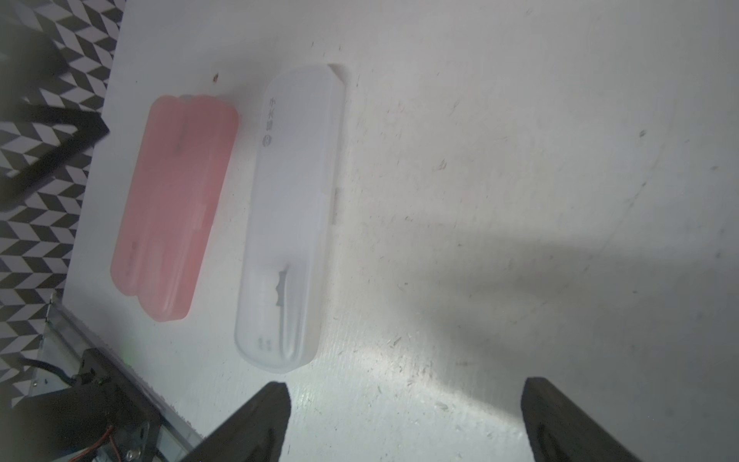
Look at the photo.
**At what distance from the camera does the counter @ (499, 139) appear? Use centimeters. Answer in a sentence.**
From the lens, the counter @ (499, 139) is about 14.5 centimeters away.

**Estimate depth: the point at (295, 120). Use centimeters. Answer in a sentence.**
The point at (295, 120) appears at a camera distance of 20.6 centimeters.

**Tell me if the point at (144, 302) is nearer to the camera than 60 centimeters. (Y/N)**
Y

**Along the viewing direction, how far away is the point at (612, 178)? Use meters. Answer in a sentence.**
Measured from the camera, the point at (612, 178) is 0.122 meters away.

